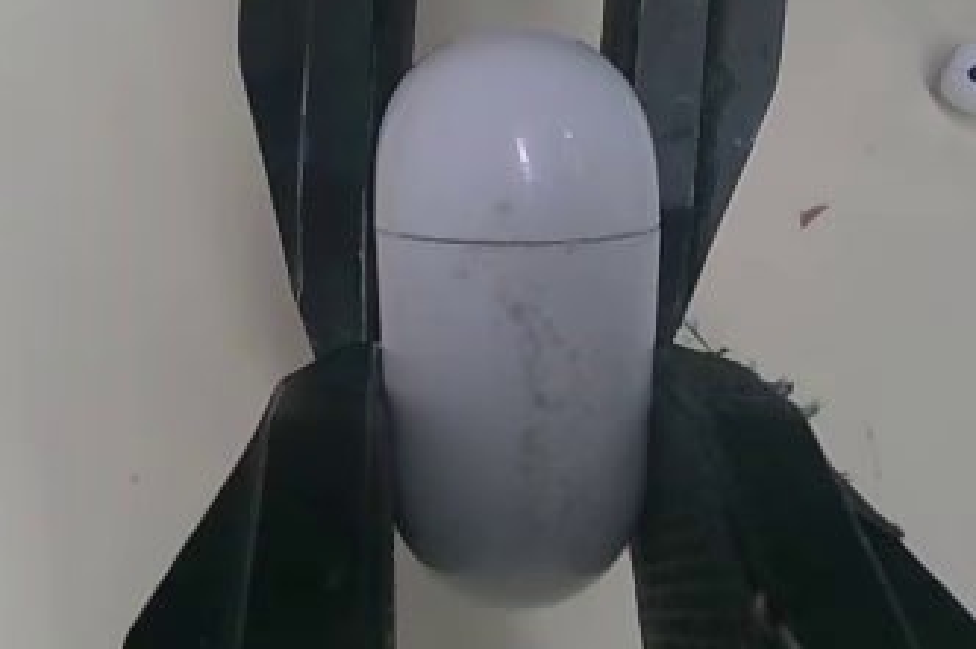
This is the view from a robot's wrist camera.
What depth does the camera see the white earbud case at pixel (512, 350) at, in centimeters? 8 cm.
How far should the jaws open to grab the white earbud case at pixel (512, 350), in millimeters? 20 mm.
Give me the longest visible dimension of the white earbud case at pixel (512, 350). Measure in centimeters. 4 cm.
